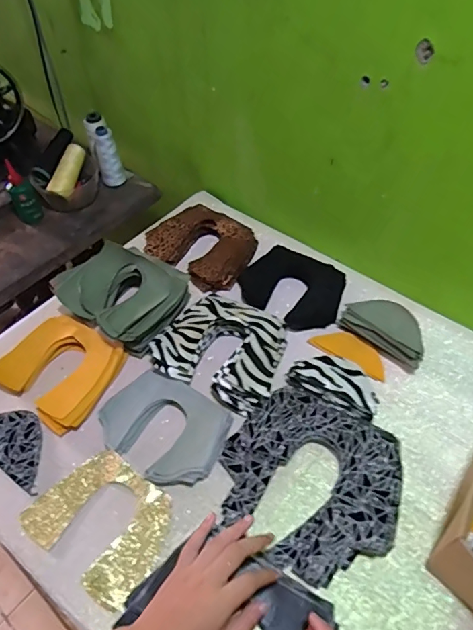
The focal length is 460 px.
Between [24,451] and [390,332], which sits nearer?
[24,451]

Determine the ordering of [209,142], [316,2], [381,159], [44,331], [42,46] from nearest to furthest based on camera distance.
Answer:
1. [316,2]
2. [381,159]
3. [44,331]
4. [209,142]
5. [42,46]

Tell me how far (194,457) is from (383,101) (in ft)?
1.57

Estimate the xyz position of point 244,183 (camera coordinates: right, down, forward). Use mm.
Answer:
(15, -235, 822)

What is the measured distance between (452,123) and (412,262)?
0.633ft

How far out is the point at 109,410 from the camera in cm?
59.7

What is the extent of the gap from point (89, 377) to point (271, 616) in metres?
0.36

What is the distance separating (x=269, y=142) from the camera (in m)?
0.71

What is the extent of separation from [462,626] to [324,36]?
65.4 cm

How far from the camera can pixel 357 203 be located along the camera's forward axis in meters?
0.66

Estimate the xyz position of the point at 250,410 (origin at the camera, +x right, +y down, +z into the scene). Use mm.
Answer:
(17, 119, 577)

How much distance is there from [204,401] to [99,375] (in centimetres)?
15.7

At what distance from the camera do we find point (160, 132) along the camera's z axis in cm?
85.2

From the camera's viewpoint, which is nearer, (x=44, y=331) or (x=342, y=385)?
(x=342, y=385)

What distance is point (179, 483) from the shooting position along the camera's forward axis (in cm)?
53.6

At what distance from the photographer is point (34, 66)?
1011 millimetres

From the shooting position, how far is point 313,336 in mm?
666

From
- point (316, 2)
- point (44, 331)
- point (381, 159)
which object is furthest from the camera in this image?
point (44, 331)

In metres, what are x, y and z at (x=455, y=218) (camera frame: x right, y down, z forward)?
(0.273, -0.120, 0.574)

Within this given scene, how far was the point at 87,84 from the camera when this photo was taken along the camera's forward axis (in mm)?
926

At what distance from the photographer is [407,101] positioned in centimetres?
52.9

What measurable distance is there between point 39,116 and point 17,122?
29.7 cm

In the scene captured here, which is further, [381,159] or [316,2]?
[381,159]
